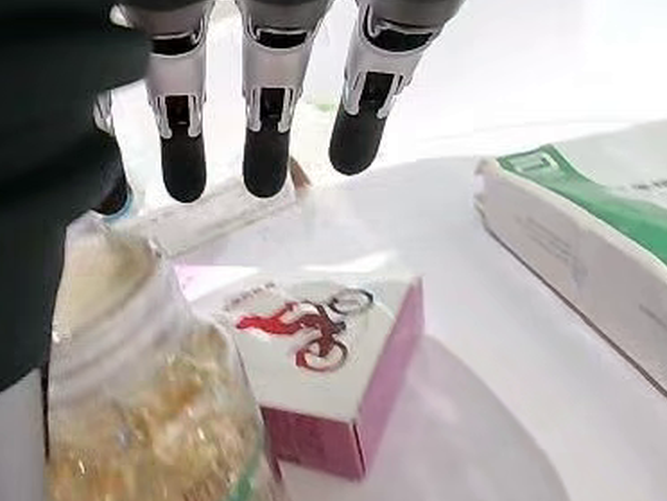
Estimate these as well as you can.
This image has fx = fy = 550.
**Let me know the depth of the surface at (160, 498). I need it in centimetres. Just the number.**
9.4

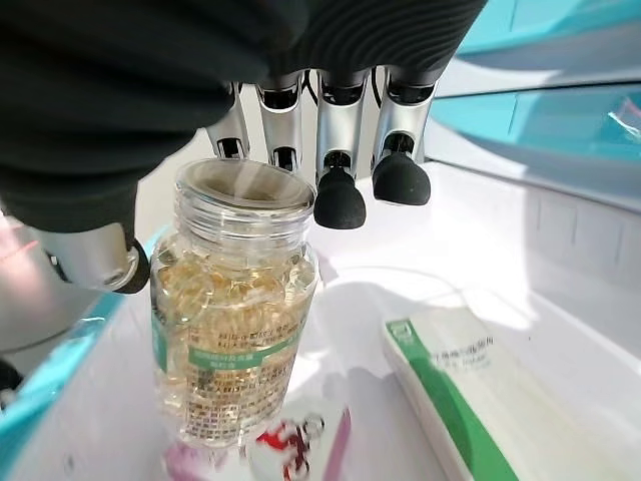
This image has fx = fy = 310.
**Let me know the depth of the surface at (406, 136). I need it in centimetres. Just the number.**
10.3

